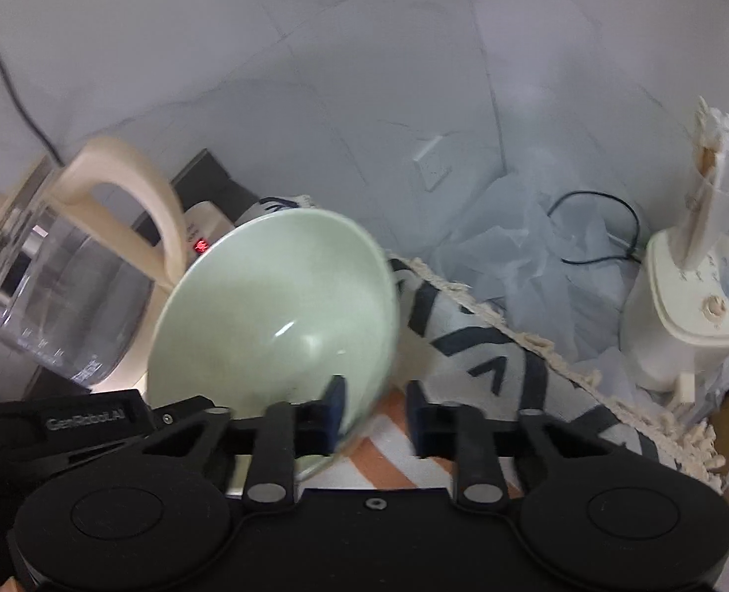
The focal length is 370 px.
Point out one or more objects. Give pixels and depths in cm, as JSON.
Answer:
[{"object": "white appliance", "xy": [686, 318], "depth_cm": 34.9}]

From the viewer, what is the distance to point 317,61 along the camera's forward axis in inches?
16.75

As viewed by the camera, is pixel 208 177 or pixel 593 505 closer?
pixel 593 505

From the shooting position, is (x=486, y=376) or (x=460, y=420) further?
(x=486, y=376)

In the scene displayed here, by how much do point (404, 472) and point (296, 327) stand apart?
10.2 cm

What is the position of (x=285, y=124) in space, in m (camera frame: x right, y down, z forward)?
(-0.107, -0.230, 0.450)

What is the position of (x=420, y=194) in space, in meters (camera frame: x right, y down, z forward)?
(0.110, -0.202, 0.708)

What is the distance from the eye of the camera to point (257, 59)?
372 millimetres

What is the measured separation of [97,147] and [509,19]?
675 millimetres

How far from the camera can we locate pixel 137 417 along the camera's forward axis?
10.8cm

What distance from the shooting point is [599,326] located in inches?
25.15

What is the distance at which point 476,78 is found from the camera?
64.1cm

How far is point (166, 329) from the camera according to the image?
198mm

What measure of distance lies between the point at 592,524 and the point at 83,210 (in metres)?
0.299

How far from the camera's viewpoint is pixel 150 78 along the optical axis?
0.303m

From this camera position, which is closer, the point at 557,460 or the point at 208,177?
the point at 557,460

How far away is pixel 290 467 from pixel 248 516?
15mm

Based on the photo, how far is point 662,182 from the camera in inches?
20.11
